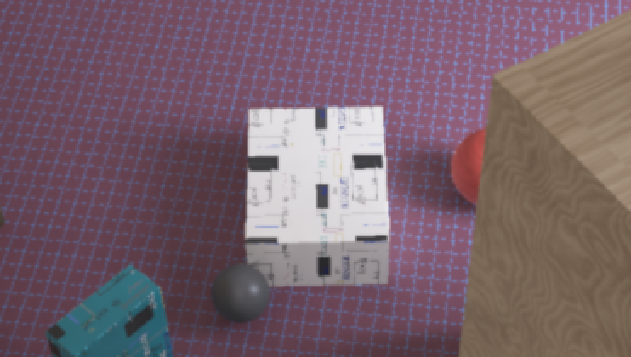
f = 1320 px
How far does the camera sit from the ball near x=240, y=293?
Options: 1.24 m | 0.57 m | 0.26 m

1.24 m

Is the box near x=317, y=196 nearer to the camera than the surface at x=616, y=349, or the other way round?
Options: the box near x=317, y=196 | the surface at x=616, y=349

the surface at x=616, y=349

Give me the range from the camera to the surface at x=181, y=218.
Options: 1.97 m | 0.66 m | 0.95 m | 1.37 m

1.37 m

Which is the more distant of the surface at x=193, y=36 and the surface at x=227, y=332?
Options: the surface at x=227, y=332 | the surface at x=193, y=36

the surface at x=193, y=36

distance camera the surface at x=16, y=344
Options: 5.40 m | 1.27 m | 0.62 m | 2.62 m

1.27 m

